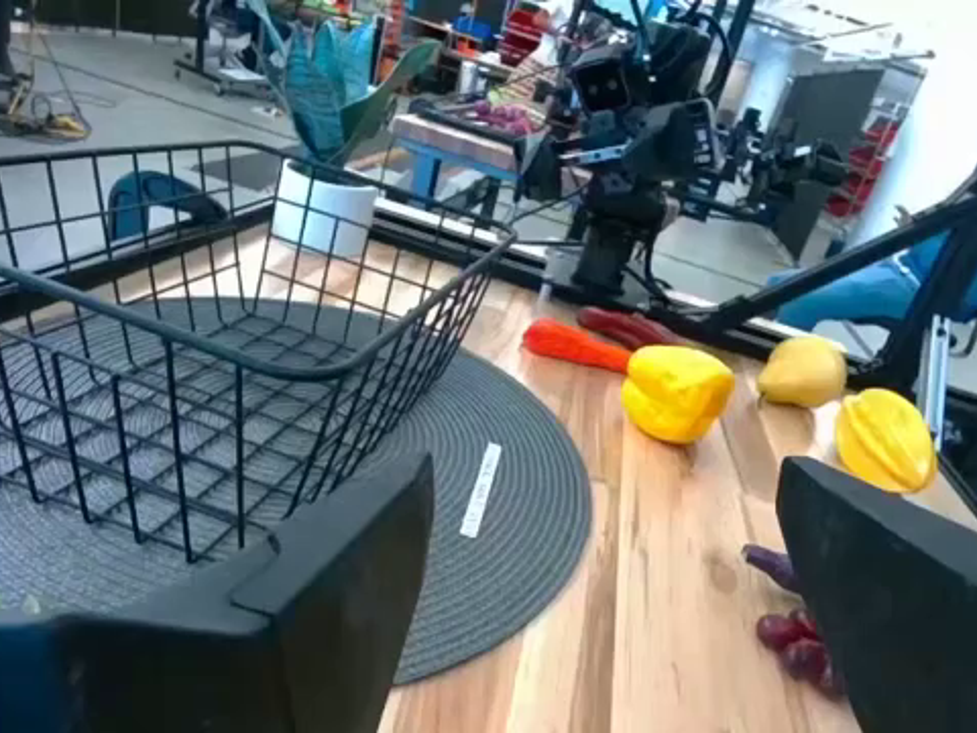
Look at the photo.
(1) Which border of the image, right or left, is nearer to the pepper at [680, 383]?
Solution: right
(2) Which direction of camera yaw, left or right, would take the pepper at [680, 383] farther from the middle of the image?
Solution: left
